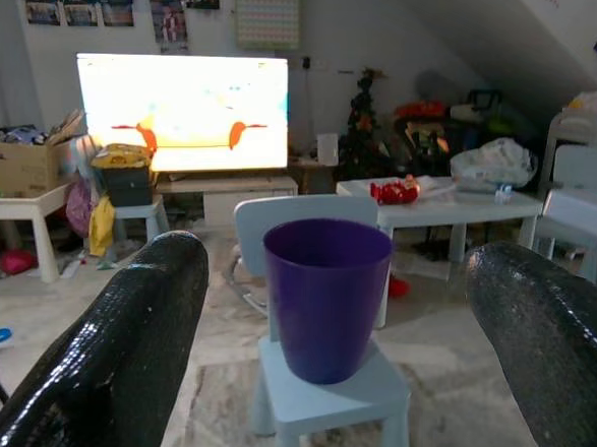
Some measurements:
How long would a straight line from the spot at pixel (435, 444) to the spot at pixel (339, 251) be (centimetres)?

59.4 centimetres

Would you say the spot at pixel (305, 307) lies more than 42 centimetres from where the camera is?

yep

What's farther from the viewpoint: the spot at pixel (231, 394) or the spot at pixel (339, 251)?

the spot at pixel (231, 394)

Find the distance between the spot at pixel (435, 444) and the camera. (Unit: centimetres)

108.9 centimetres

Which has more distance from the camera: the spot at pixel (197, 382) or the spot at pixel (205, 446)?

the spot at pixel (197, 382)

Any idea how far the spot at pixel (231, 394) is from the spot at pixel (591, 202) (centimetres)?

106.9 centimetres

